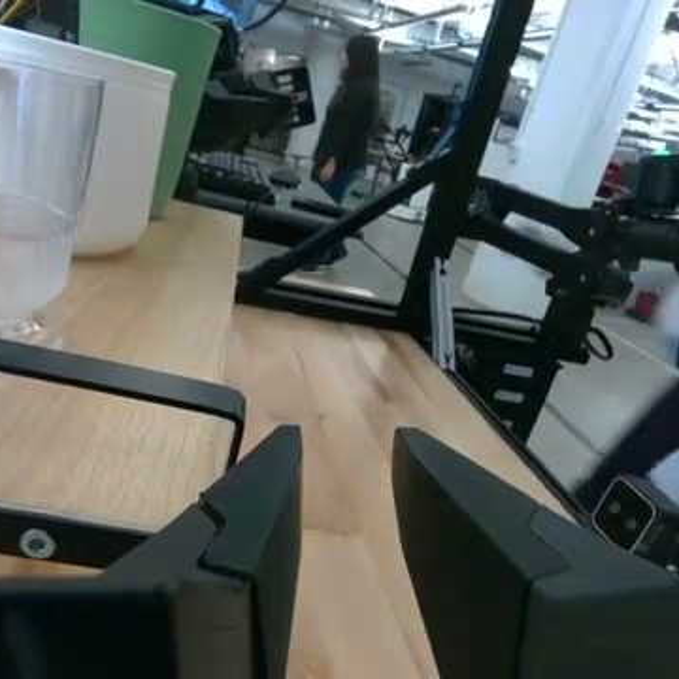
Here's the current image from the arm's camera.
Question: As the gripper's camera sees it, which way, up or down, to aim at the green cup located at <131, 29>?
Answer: up

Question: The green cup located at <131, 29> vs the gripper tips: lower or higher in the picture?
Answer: higher

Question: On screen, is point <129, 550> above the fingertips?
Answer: no

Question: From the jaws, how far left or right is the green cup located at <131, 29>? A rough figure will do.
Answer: left 115 millimetres

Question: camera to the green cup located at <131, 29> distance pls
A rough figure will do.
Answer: about 385 millimetres

